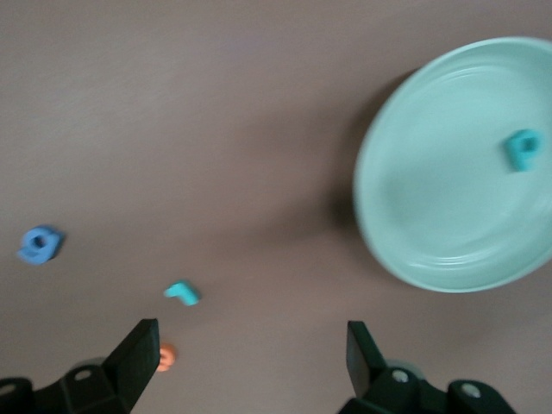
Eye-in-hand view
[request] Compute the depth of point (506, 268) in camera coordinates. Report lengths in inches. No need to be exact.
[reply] Roughly 12 inches.
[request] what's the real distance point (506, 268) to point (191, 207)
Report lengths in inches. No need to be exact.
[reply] Roughly 11 inches.
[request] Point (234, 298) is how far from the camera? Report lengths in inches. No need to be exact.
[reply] Roughly 12 inches.
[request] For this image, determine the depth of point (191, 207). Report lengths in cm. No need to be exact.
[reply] Roughly 28 centimetres.
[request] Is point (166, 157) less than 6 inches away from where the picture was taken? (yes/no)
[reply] No.
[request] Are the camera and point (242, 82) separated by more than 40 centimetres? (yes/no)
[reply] No.
